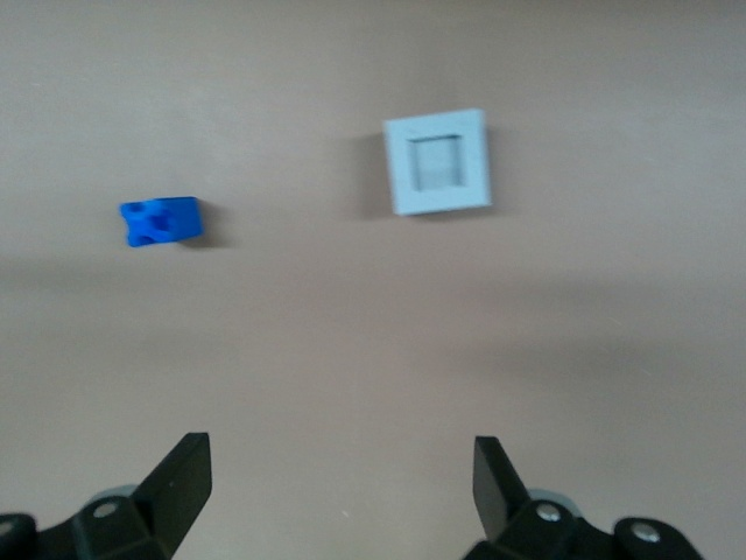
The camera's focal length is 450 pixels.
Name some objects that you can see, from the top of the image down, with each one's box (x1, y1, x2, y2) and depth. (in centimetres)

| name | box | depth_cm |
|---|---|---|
| light blue square block | [385, 108, 491, 216] | 44.4 |
| blue plastic block | [120, 197, 203, 247] | 45.9 |

